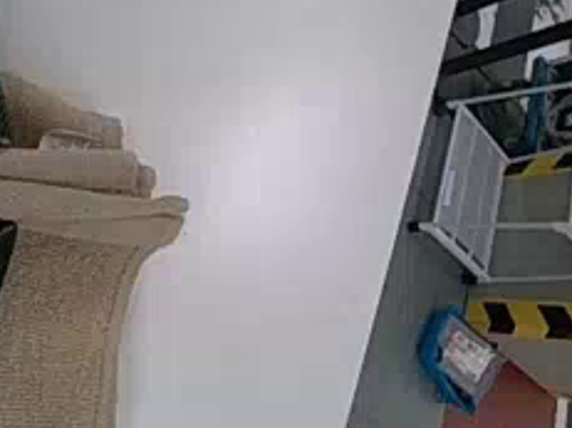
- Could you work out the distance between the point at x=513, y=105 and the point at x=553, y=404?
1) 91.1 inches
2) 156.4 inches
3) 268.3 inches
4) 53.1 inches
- 4
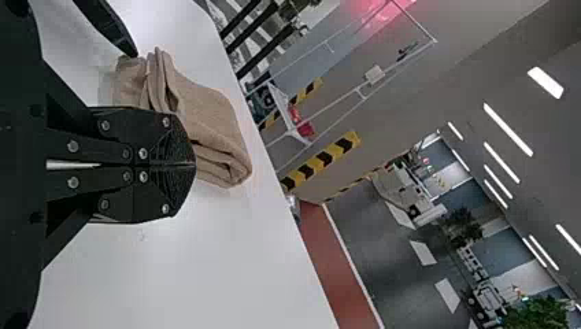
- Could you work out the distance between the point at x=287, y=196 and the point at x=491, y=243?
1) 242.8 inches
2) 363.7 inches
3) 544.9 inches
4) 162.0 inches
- 3
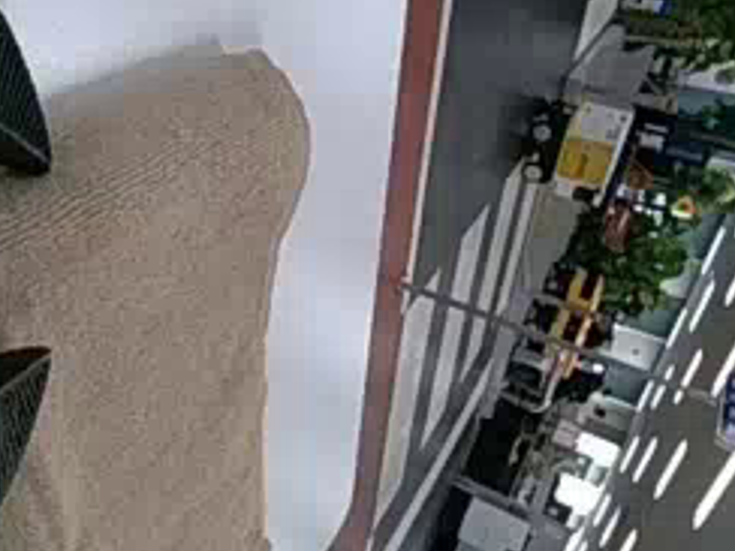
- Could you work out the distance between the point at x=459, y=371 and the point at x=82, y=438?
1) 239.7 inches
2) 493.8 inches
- 1
